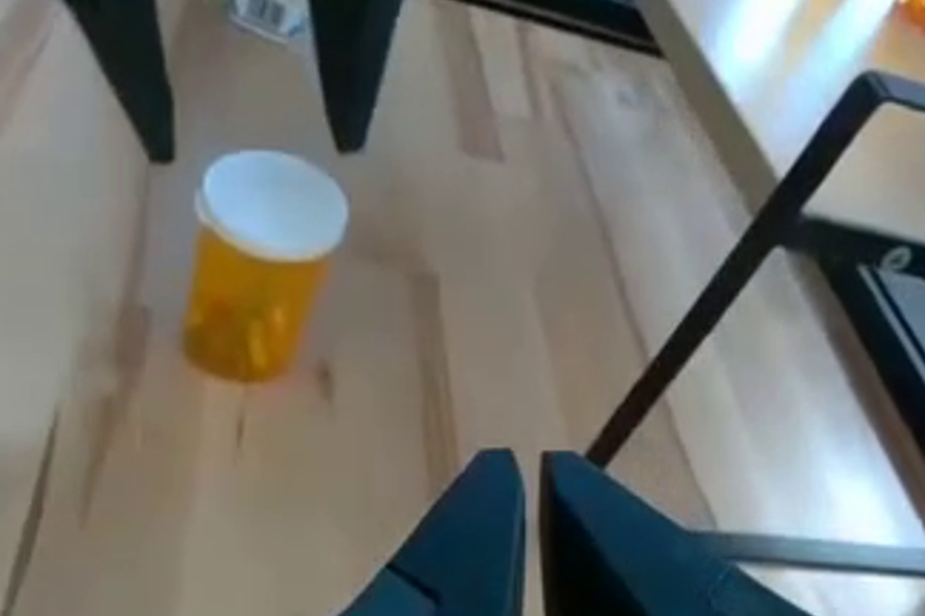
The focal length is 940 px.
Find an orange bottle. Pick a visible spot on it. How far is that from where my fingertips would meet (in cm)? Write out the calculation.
Where the fingertips would meet: pixel (548, 503), depth ≈ 10.9 cm
Orange bottle: pixel (258, 263), depth ≈ 27.5 cm
Forward = object depth - fingertip depth = 27.5 - 10.9 = 16.6 cm
Right of the fingertips ≈ -6.9 cm
Down from the fingertips ≈ -4.2 cm
Distance = sqrt(forward^2 + right^2 + down^2) = sqrt(16.6^2 + (-6.9)^2 + (-4.2)^2) = 18.5 cm
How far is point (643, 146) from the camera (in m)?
0.53
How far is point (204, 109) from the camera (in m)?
0.41
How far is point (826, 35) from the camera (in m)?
0.32
